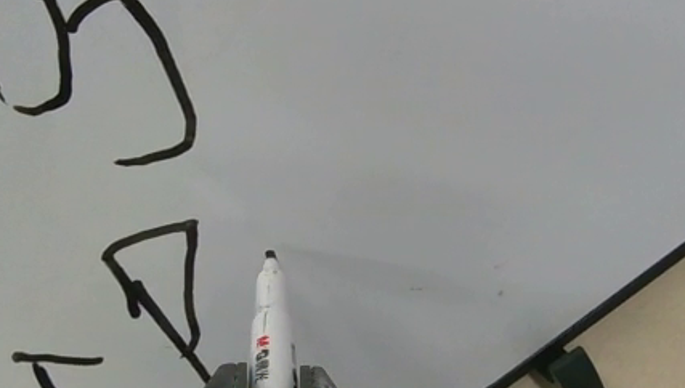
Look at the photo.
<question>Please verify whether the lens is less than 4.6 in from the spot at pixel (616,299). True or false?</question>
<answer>False</answer>
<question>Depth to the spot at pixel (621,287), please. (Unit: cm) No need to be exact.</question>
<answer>25</answer>
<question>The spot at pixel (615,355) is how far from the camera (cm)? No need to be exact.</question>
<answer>26</answer>
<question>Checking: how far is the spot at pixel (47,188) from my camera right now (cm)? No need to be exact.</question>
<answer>17</answer>
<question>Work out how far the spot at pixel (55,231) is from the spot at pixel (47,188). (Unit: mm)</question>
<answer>12</answer>
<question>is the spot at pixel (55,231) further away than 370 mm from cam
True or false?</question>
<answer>False</answer>
